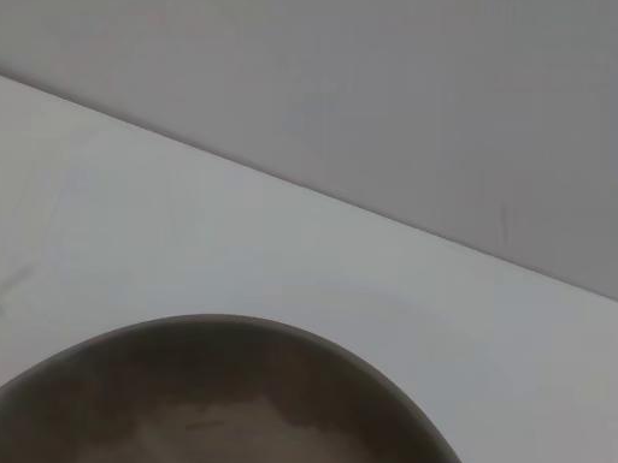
### Need depth of the surface at x=348, y=162 from the camera. Report lengths in cm.
42.5cm

### Is the surface at x=6, y=128 more distant from the camera than 80cm?
no

### Need to know the nearer one: the surface at x=565, y=218 or the surface at x=140, y=170.
the surface at x=565, y=218

### Could you work out the distance between the surface at x=353, y=96 and the surface at x=83, y=197, in cm?
19.8cm

### Okay, the surface at x=83, y=197 versus the surface at x=353, y=96: which one's closer to the camera?
the surface at x=353, y=96

### Give me the depth of the surface at x=422, y=343. Report lengths in cm.
37.1cm

### The surface at x=6, y=128 to the surface at x=140, y=170, how far, in cm?
12.2cm

### The surface at x=348, y=162 from the surface at x=422, y=343, distance, in cm?
11.7cm

